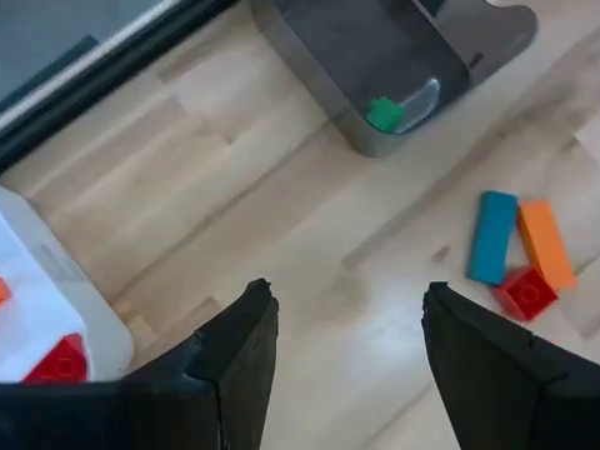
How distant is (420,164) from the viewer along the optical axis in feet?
1.095

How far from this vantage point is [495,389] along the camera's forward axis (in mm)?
68

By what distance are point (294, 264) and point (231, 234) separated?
5.6cm

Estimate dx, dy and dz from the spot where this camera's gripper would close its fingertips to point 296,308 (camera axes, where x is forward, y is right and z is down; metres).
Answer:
(0.211, -0.016, 0.046)

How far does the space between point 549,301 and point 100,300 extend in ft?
1.119

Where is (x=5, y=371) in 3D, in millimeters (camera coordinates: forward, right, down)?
(314, -225, 112)

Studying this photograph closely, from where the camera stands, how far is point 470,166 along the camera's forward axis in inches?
13.10

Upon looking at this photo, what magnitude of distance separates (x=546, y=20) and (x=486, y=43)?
0.093 meters

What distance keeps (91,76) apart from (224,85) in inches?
4.13

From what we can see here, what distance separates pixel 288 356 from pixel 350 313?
0.060 meters

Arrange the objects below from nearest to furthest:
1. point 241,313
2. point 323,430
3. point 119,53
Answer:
1. point 241,313
2. point 323,430
3. point 119,53

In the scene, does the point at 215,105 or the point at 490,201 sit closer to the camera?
the point at 490,201

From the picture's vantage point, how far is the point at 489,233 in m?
0.312

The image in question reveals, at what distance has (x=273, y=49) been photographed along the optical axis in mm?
349

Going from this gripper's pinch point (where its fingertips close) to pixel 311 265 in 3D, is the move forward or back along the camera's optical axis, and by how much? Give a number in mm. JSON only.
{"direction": "forward", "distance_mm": 215}

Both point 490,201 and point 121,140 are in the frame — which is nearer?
point 490,201

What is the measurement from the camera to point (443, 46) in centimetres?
34.6

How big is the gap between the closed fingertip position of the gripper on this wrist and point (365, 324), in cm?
22.0

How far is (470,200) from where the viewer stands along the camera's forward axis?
0.329m

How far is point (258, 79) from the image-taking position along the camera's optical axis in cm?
34.5

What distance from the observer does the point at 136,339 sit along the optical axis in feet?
1.046

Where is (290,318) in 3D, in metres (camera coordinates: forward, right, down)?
(0.319, -0.007, 0.073)

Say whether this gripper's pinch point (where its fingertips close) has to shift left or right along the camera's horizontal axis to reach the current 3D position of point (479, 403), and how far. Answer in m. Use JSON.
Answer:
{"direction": "right", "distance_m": 0.019}

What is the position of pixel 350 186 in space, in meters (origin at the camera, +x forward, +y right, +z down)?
(0.332, 0.042, -0.031)

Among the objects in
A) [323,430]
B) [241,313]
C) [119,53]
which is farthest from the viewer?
[119,53]

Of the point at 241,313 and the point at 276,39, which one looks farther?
the point at 276,39

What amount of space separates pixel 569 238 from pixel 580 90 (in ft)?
0.427
